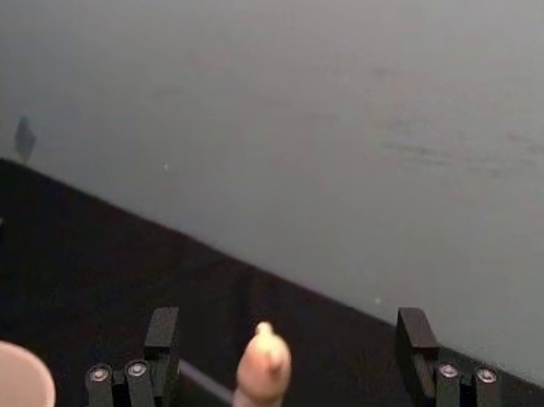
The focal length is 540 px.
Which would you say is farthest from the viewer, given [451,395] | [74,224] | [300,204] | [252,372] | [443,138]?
[74,224]

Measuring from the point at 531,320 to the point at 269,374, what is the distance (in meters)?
0.312

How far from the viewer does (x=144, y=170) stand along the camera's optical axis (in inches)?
26.20

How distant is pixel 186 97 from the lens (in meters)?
0.585

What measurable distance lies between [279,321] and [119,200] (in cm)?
33.1

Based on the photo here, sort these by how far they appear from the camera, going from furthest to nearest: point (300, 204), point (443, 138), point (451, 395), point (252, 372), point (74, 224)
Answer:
point (74, 224) > point (300, 204) > point (443, 138) > point (252, 372) > point (451, 395)

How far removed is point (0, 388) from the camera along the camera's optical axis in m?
0.317

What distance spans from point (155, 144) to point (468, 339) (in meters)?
0.398

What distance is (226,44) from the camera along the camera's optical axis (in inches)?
20.87

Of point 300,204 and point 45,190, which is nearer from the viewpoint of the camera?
point 300,204

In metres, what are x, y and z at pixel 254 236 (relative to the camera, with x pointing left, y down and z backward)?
(0.018, 0.035, -0.576)

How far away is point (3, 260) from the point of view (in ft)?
1.857

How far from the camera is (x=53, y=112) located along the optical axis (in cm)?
76.2

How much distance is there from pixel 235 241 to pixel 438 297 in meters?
0.226

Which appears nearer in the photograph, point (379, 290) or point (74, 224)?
point (379, 290)

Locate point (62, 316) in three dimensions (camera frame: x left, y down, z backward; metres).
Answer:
(0.185, 0.099, -0.480)

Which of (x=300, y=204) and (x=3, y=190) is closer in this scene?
(x=300, y=204)

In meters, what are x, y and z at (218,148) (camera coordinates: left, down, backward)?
(0.058, -0.060, -0.576)

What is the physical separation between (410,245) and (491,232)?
0.228 feet

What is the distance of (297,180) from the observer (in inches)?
20.51

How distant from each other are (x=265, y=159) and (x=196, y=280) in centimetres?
13.8

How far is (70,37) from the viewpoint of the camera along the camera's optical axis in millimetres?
691

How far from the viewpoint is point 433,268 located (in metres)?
0.457
